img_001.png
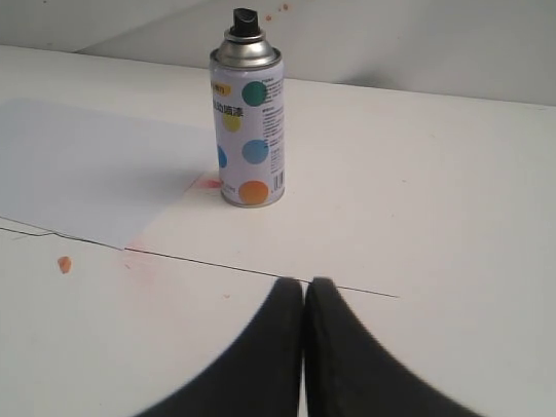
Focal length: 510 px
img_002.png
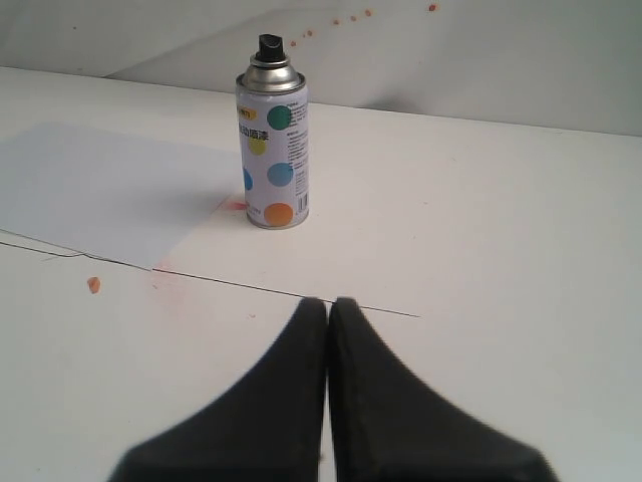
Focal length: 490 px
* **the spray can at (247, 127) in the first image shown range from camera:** 417 millimeters
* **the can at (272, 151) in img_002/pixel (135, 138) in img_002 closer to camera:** the can at (272, 151) in img_002
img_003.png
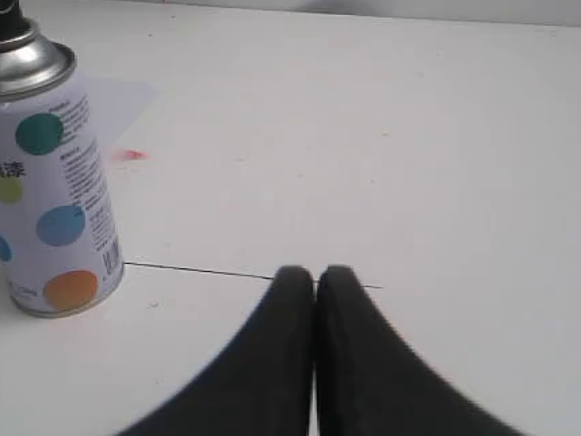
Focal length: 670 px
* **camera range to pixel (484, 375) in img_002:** 329 millimeters
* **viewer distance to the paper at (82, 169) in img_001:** 522 millimeters
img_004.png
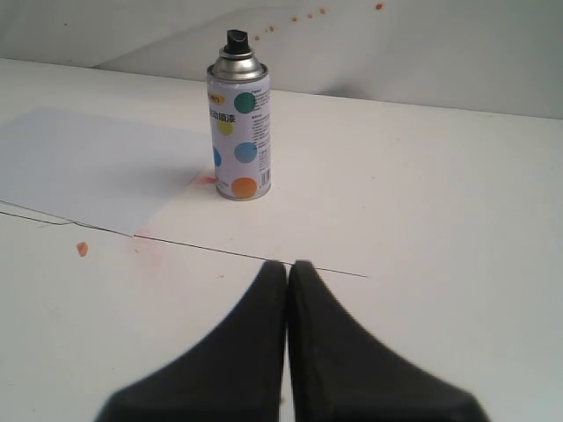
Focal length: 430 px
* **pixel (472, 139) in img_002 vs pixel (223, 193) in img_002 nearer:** pixel (223, 193) in img_002
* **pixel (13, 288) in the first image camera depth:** 383 millimeters
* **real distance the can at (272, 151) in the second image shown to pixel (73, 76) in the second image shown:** 563 millimeters
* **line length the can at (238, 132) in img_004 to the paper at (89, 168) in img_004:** 211 millimeters
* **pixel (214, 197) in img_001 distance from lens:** 479 millimeters
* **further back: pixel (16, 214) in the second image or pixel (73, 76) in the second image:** pixel (73, 76) in the second image
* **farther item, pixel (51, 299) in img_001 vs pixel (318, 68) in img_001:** pixel (318, 68) in img_001
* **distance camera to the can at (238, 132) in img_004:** 417 millimeters
